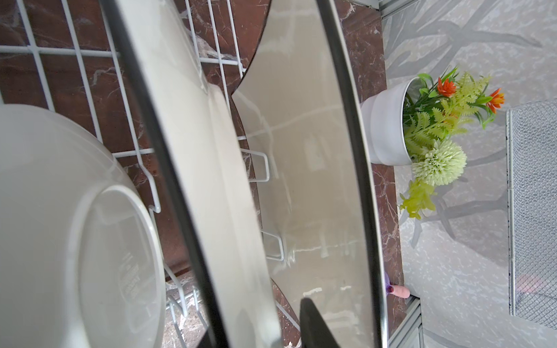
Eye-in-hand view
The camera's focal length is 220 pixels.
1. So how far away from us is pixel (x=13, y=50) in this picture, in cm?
approximately 17.0cm
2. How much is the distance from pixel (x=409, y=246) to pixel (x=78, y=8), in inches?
approximately 30.9in
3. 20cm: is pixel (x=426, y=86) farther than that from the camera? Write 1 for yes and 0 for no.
1
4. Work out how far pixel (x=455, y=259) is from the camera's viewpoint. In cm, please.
approximately 57.1cm
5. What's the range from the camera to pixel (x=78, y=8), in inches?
approximately 7.7in
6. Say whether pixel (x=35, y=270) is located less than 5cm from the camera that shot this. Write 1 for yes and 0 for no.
0
